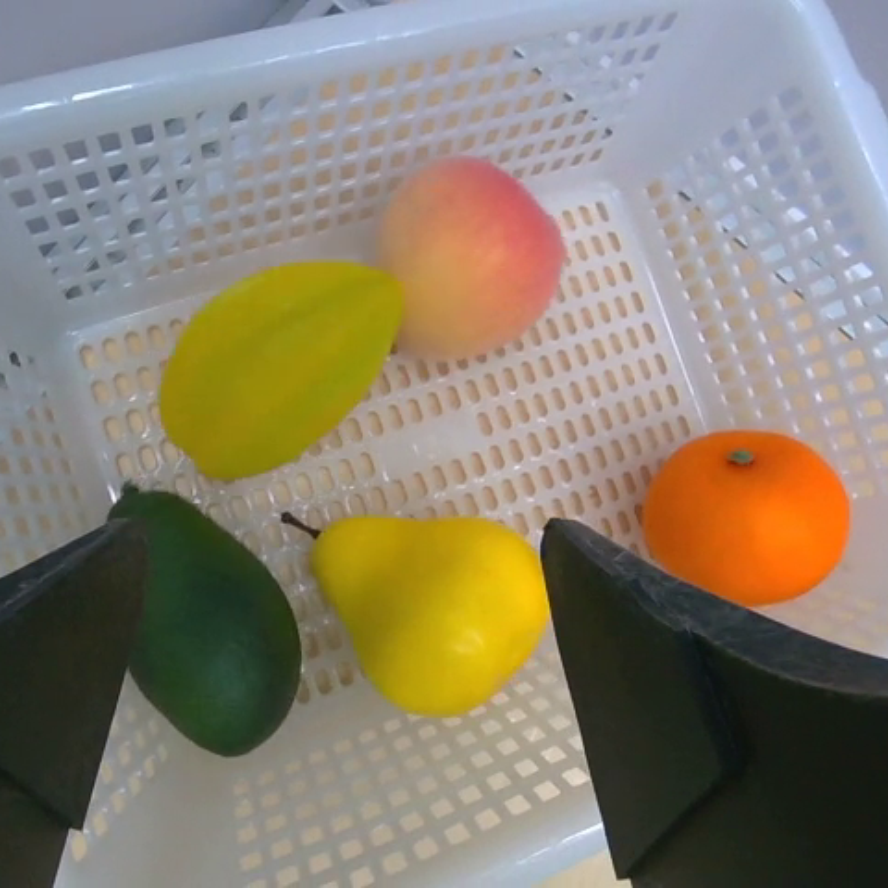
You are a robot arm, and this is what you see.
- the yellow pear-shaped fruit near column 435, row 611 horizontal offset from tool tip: 0.029 m right
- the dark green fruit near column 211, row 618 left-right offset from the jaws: 0.043 m left
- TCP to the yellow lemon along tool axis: 0.094 m
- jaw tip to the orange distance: 0.186 m
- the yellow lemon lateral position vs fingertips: 0.023 m left
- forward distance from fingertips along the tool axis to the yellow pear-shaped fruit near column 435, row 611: 0.024 m
